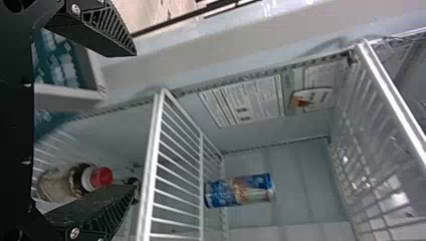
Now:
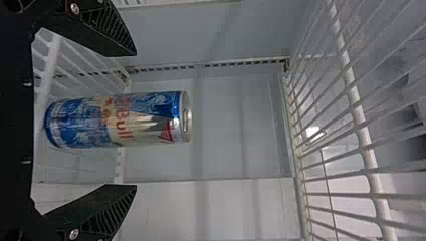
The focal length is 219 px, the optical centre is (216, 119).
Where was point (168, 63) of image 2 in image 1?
[247, 146]
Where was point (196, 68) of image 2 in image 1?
[265, 147]
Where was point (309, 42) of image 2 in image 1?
[339, 132]
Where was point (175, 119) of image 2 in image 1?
[269, 190]
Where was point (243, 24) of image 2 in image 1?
[295, 123]
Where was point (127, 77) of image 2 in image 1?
[221, 157]
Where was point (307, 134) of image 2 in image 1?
[352, 188]
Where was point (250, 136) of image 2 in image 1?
[311, 191]
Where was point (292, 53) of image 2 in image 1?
[331, 134]
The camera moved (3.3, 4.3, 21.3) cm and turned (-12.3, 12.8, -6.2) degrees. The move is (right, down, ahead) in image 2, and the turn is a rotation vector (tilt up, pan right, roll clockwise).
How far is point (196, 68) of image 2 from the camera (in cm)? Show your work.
Match in image 1: (265, 147)
Lens distortion: small
With the camera's turn undone = (265, 147) rotated by (12.3, -12.8, 6.2) degrees = (214, 102)
Shift in y = 102 - 68 = 34 px
Pixels from centre = 102 - 119 = -17 px
Depth = (focal length · move down - pixels from centre · move ahead) / shift = (219 · 4.3 - (-17) · 21.3) / 34 = (941.7 - (-362.1)) / 34 = 1303.8 / 34 = 38.3 cm
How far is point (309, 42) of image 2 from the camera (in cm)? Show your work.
Match in image 1: (339, 132)
Lens distortion: small
With the camera's turn undone = (339, 132) rotated by (12.3, -12.8, 6.2) degrees = (282, 95)
Shift in y = 95 - 42 = 53 px
Pixels from centre = 95 - 119 = -24 px
Depth = (focal length · move down - pixels from centre · move ahead) / shift = (219 · 4.3 - (-24) · 21.3) / 53 = (941.7 - (-511.2)) / 53 = 1452.9 / 53 = 27.4 cm
